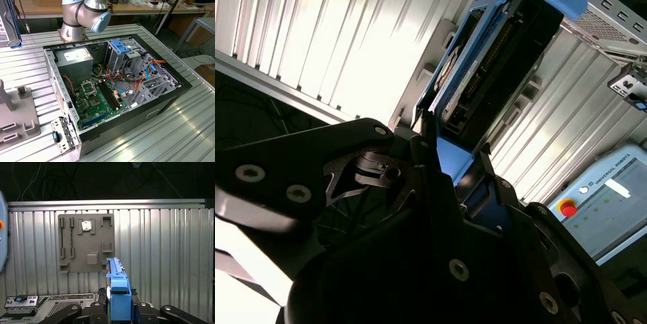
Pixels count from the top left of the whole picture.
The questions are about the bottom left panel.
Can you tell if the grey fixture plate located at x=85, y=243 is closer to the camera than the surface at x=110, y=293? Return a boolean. False
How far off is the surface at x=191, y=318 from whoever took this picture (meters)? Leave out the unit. 0.093
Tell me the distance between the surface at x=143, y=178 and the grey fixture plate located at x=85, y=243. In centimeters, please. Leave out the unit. 114.6
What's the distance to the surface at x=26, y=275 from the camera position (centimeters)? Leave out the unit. 50.0
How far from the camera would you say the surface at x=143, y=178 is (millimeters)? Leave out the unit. 1325
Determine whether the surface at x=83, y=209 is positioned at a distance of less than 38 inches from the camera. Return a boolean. True
